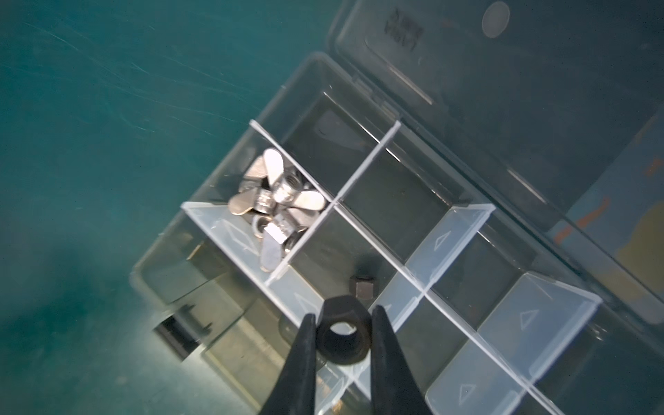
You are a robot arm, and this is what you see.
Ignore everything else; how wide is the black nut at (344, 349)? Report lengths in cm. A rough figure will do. 2 centimeters
